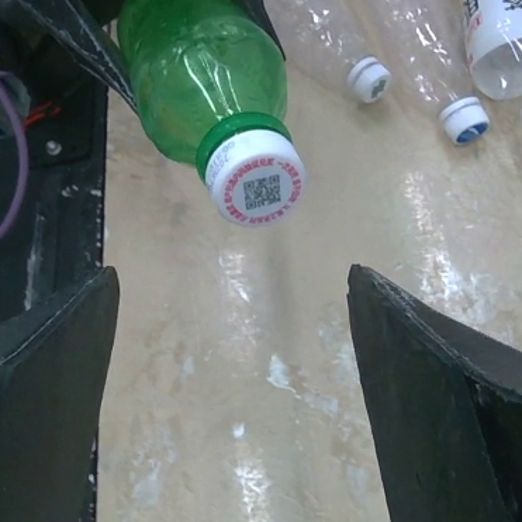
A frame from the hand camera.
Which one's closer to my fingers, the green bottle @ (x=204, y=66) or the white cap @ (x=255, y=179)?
the white cap
